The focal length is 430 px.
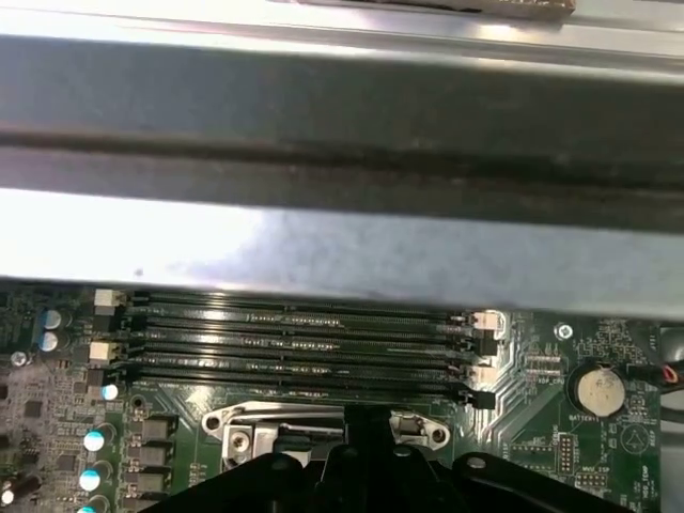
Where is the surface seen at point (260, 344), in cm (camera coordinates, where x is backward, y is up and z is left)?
(-17.6, -3.5, 3.3)

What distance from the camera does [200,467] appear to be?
17.3cm

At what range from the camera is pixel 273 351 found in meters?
0.176

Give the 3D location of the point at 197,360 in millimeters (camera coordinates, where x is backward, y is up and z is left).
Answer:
(-175, -41, 59)

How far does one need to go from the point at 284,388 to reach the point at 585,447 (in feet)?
0.425

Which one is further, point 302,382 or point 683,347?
point 683,347

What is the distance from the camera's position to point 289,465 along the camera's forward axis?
10.3 centimetres

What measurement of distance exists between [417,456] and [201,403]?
10.1 cm

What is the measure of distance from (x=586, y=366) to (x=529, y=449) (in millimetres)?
43

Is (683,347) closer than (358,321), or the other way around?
(358,321)

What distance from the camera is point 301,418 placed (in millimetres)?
173

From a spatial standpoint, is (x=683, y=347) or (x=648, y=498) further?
(x=683, y=347)

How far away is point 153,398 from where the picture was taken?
0.573ft

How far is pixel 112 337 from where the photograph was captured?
0.163 metres

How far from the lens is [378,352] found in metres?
0.177

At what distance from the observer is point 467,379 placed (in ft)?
0.553

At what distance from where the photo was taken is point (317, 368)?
176mm

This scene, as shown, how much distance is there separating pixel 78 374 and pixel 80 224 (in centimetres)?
13.0

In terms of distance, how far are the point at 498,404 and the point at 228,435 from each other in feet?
0.370

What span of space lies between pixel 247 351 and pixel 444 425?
0.088 meters

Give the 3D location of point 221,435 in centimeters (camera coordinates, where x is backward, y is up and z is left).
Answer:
(-17.3, -7.2, 4.8)
